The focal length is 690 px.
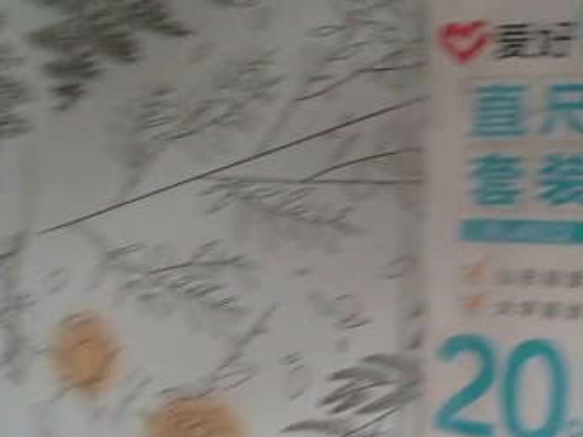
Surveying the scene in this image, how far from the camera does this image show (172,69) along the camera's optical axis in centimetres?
17.6

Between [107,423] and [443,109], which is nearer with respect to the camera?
[443,109]

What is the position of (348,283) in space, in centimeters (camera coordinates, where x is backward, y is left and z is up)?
(-16.9, -1.4, -1.6)

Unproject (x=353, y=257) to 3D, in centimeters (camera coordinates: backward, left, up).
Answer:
(-16.9, -1.5, -1.0)

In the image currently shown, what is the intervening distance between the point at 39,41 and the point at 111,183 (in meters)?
0.040

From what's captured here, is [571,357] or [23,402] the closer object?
[571,357]

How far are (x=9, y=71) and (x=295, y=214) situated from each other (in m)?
0.084

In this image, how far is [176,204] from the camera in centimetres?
17.8

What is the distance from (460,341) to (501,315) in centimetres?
1.2

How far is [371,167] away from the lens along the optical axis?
166 mm

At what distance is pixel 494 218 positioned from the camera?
16.0 cm

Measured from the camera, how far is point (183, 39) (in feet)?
0.575

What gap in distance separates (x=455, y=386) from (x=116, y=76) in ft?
0.377

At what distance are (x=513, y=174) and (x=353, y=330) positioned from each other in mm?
54

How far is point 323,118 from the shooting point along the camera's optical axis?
0.552ft

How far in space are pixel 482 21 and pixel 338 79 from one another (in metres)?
0.035

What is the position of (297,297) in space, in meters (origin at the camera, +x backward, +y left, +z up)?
(-0.172, -0.002, -0.020)

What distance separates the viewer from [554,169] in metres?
0.156

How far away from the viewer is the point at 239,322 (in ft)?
0.577

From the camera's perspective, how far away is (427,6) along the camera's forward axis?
0.530ft
